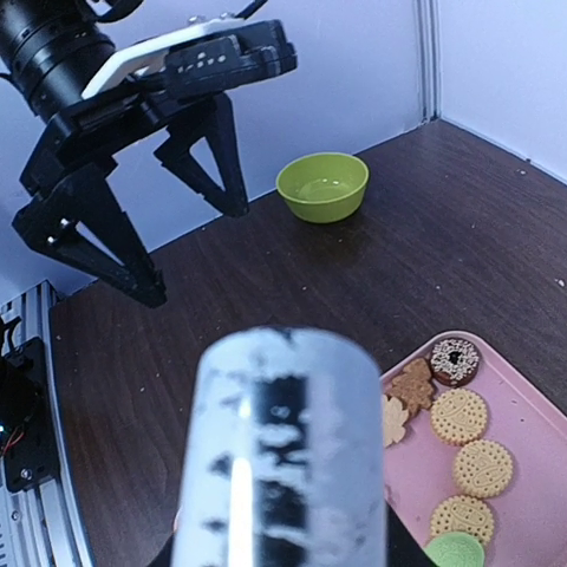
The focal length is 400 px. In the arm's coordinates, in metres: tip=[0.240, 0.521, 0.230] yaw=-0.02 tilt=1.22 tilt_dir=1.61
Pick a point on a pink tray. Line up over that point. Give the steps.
Pink tray: pixel (560, 496)
Going straight down, the gripper lands at: (291, 495)
Offset right in the picture: about 0.171 m
Offset up in the picture: about 0.017 m
Picture right, in the arm's axes = (cos(yaw), sin(yaw)) = (cos(-0.02), sin(-0.02)) = (1.000, -0.020)
Picture up, in the arm's axes = (-sin(yaw), cos(yaw)) = (0.020, 1.000)
Move = offset right * picture right + offset up * picture up = 0.171 * (1.000, -0.020) + 0.017 * (0.020, 1.000) = (0.171, 0.014) m
New position = tip + move = (0.240, 0.521) + (0.171, 0.014) = (0.411, 0.535) m
Distance to move = sqrt(0.171^2 + 0.014^2) = 0.172 m
Lined up already (within 0.02 m)? 0.172 >= 0.02, so no
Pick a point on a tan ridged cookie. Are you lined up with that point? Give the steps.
Tan ridged cookie: pixel (466, 514)
Going straight down, the gripper lands at: (291, 495)
Offset right in the picture: about 0.090 m
Offset up in the picture: about 0.022 m, ignoring height (the point only appears below the landing spot because of the viewpoint)
Picture right, in the arm's axes = (cos(yaw), sin(yaw)) = (cos(-0.02), sin(-0.02)) = (1.000, -0.020)
Picture up, in the arm's axes = (-sin(yaw), cos(yaw)) = (0.020, 1.000)
Move = offset right * picture right + offset up * picture up = 0.090 * (1.000, -0.020) + 0.022 * (0.020, 1.000) = (0.090, 0.020) m
New position = tip + move = (0.240, 0.521) + (0.090, 0.020) = (0.330, 0.541) m
Distance to move = sqrt(0.090^2 + 0.020^2) = 0.092 m
Lined up (within 0.02 m)? 0.092 >= 0.02, so no
